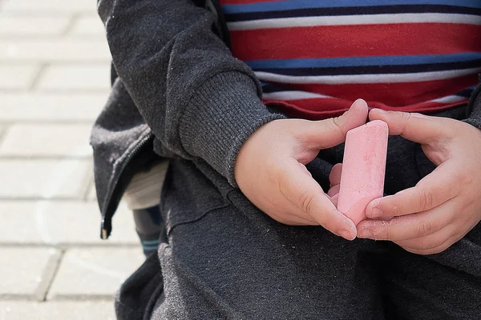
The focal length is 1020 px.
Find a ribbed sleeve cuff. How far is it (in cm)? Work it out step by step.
Location: (223, 120)
Endpoints: (204, 159), (245, 74)
Apparent span = √((245 - 204)² + (159 - 74)²) = 94 px
Actual span ≈ 5.8 cm
Depth = focal length · actual span / apparent span = 1020 · 5.8 / 94 = 62.9 cm
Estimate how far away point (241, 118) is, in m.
0.613
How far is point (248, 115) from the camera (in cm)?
61.2
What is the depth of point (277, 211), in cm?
60.5
